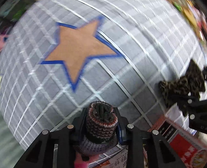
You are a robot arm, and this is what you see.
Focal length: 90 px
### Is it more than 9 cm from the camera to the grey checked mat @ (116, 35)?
Yes.

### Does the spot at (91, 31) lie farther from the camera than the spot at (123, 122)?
Yes.

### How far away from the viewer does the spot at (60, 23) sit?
Close to 12.3 cm.

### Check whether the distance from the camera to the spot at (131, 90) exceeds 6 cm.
Yes.

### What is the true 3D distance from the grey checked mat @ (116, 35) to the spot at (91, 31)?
Close to 4.0 cm.

